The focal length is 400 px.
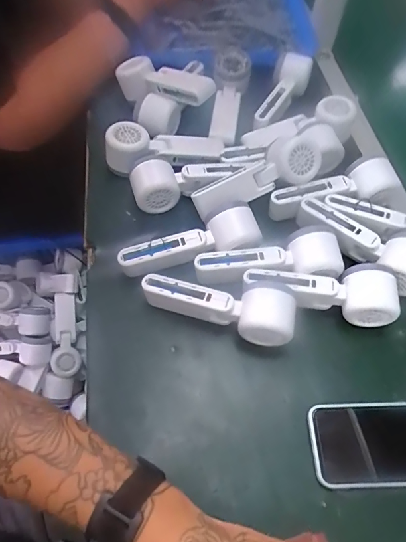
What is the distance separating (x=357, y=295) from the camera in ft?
1.391

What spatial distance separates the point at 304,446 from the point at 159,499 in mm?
157

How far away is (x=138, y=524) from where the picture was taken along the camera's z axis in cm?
27.8

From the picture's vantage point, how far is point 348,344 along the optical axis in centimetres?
43.9

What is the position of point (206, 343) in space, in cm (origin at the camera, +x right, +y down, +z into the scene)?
(0.4, 7.9, 43.9)

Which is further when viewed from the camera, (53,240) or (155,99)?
(53,240)

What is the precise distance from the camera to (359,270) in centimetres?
44.0

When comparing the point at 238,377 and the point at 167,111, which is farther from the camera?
the point at 167,111

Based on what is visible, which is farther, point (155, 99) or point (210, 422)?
point (155, 99)

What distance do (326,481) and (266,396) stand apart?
0.092 meters

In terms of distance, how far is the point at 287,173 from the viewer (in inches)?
19.25

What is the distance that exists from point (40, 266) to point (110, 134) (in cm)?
49.0

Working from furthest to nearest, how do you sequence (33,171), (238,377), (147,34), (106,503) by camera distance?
(33,171) → (147,34) → (238,377) → (106,503)

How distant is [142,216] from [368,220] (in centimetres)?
28.0

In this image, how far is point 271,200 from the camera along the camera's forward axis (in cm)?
49.4

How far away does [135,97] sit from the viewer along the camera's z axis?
1.838 ft

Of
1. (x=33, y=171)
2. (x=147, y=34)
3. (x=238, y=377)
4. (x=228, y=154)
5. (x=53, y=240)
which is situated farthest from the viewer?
(x=53, y=240)

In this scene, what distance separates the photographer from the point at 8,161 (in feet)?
2.137

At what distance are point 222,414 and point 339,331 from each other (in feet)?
0.525

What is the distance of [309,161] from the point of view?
48.6 cm

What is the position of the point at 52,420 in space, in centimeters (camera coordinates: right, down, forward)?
(-12.2, 12.2, 32.4)

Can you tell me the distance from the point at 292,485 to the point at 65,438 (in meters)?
0.209

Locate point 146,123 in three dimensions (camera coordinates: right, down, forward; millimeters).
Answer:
(-77, -200, 541)
